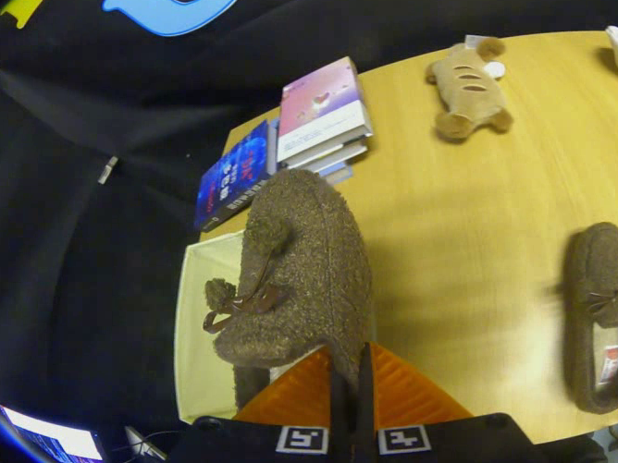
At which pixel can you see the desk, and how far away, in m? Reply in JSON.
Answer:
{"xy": [479, 234], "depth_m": 0.343}

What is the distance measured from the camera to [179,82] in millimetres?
722

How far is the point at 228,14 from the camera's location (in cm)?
50.7

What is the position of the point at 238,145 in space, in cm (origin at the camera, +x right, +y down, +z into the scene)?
(-16.9, -22.5, 66.7)

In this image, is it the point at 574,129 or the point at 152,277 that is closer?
the point at 574,129

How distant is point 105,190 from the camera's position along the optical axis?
0.871m

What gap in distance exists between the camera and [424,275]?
1.224ft

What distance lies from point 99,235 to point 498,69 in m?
1.163

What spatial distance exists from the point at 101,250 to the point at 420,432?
3.419ft

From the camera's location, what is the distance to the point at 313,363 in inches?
4.64

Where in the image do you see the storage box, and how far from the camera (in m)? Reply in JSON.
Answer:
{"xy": [193, 329], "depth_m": 0.370}

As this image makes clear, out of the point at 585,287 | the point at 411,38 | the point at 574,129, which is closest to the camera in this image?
the point at 585,287

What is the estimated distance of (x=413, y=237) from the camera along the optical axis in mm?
405

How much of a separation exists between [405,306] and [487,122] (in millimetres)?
330

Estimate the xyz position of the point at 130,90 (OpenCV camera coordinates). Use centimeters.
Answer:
(-57.4, -48.4, 72.0)

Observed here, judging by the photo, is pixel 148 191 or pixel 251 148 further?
pixel 148 191

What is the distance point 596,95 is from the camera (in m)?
0.269

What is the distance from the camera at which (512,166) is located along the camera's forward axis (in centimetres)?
34.3

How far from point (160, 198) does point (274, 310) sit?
1035 millimetres
